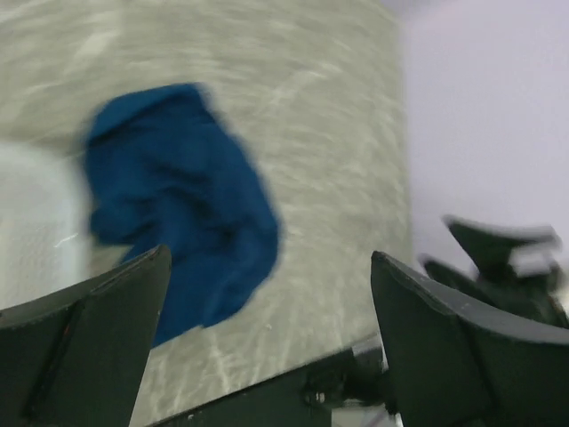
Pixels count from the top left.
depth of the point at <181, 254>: 14.9 in.
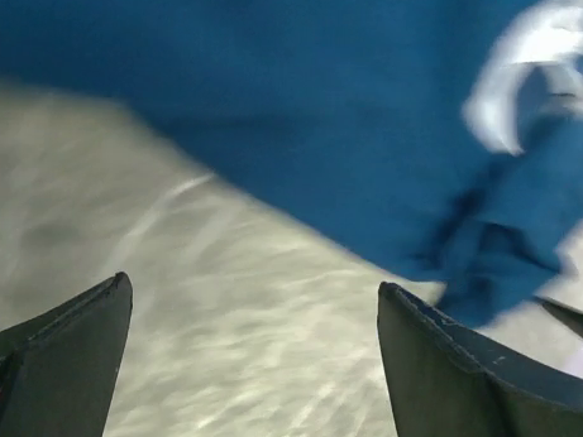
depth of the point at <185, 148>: 7.6 in.
